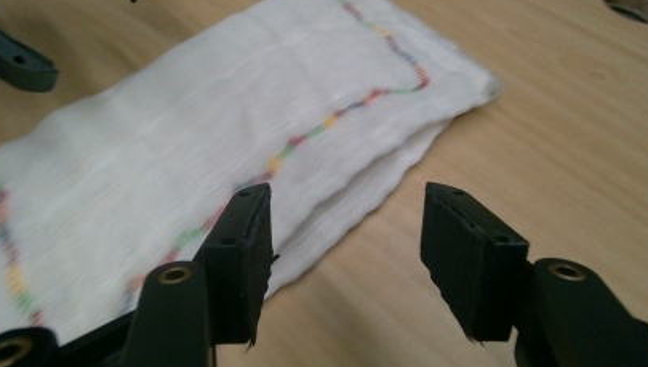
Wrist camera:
pixel (8, 308) distance from viewpoint: 5.4 in
distance from camera to pixel (232, 119): 7.4 in
pixel (580, 199) distance from lens: 6.8 in
